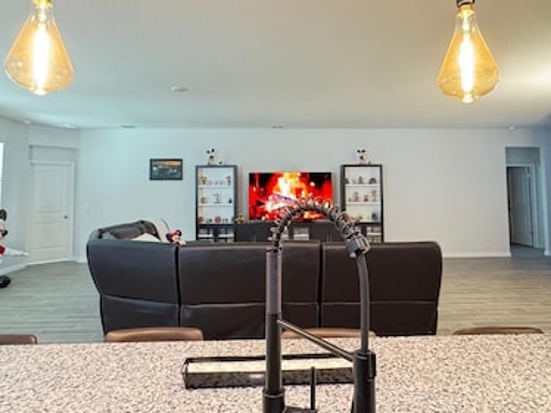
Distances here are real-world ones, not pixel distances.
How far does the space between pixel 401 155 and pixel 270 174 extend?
260cm

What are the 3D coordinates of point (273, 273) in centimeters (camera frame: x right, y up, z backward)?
(0, -12, -75)

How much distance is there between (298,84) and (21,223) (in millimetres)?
5309

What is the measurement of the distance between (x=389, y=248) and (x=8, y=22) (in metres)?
3.23

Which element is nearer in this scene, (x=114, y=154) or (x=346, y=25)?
(x=346, y=25)

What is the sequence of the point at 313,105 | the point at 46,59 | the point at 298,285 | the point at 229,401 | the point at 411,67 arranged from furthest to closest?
the point at 313,105 > the point at 411,67 > the point at 298,285 > the point at 46,59 > the point at 229,401

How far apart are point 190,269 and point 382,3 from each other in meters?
2.34

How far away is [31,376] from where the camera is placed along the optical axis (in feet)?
3.58

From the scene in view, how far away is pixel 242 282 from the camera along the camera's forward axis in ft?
10.4

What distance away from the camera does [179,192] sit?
25.4 feet

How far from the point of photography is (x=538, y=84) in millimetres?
4449

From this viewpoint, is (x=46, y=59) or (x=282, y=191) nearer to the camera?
(x=46, y=59)

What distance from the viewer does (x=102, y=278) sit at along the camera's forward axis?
3437 mm

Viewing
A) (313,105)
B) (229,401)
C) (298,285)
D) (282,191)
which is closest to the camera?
(229,401)

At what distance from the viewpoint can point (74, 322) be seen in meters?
4.15

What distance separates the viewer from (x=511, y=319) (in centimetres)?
421

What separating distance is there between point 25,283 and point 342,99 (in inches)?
200

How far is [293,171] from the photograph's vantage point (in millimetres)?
7715

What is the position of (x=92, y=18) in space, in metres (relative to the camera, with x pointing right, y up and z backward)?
(-1.29, 1.33, -2.72)

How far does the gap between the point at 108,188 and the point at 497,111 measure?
686cm

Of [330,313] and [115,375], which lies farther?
[330,313]

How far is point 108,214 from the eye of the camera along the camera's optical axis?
768 cm

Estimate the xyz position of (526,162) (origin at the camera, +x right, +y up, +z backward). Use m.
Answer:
(5.44, 0.98, -8.57)
